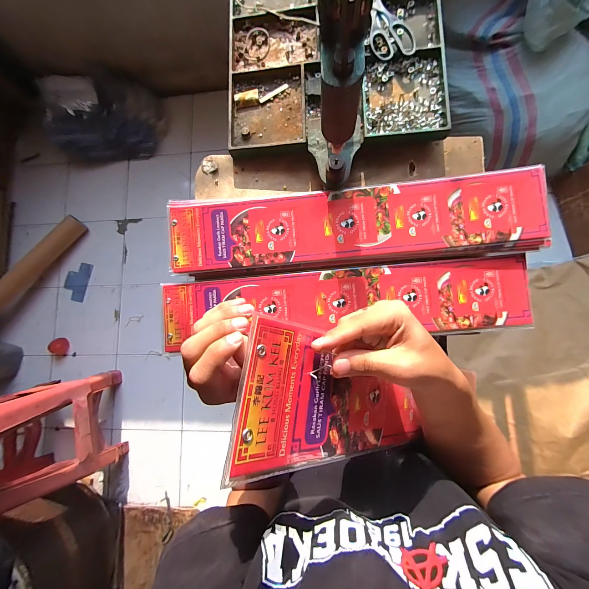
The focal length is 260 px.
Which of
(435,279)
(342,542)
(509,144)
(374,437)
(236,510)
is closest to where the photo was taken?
(342,542)

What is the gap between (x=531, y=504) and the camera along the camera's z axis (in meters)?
0.272

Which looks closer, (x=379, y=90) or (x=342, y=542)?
(x=342, y=542)

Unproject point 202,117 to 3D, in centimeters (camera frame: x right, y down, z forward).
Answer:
(-47.9, -91.9, 137.1)

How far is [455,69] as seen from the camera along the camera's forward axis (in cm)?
89.0

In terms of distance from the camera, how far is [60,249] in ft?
4.482

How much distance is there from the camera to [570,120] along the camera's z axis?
87.9 cm

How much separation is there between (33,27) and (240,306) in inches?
72.51

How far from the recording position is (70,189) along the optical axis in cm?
140.3

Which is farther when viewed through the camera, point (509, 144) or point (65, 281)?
point (65, 281)

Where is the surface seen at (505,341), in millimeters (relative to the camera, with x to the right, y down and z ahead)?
(784, 175, 980)

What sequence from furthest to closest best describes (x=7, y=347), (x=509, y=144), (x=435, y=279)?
(x=7, y=347) > (x=509, y=144) > (x=435, y=279)

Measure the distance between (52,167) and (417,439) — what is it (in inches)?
78.08

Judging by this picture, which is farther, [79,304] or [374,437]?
[79,304]

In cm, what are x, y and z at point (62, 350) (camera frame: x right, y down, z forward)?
(-114.7, 27.6, 130.4)

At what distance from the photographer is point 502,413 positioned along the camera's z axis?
37.73 inches

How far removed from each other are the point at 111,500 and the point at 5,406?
2.103ft

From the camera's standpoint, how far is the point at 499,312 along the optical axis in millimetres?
407

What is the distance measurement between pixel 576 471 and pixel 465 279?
1.076m

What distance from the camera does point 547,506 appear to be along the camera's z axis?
0.871 feet

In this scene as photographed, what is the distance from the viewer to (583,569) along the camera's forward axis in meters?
0.209

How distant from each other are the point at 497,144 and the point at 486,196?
2.517 feet

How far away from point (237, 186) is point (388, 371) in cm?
39.6
